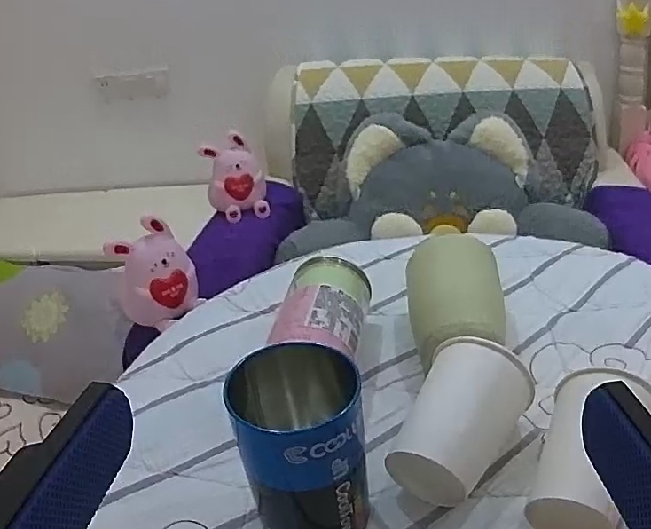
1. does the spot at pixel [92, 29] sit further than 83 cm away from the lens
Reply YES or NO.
YES
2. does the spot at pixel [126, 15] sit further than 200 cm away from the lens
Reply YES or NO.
NO
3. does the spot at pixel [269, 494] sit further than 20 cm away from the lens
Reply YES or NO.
YES
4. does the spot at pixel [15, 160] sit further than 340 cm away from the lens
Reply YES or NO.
NO
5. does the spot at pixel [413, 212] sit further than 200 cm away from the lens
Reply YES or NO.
NO
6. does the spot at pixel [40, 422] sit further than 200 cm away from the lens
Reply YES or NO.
NO
